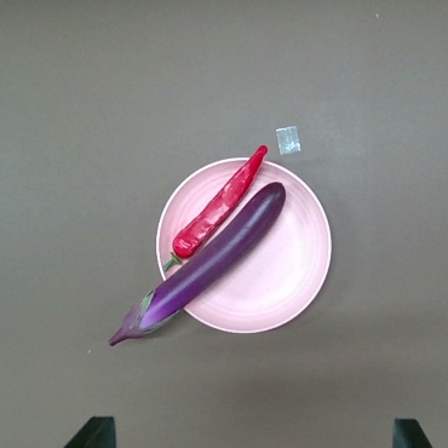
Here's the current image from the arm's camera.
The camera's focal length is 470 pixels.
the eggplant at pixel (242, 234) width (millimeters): 35
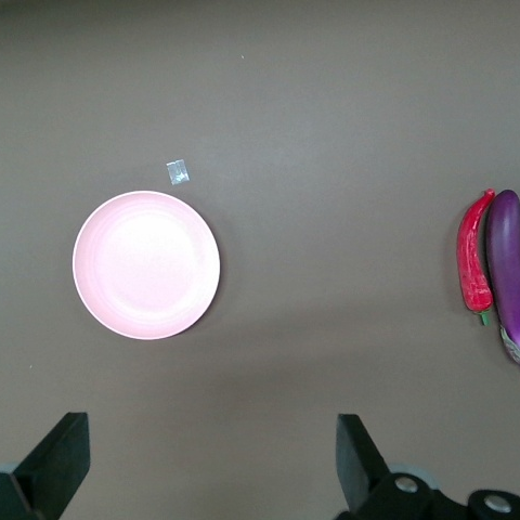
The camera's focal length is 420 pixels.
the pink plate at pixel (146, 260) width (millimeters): 195
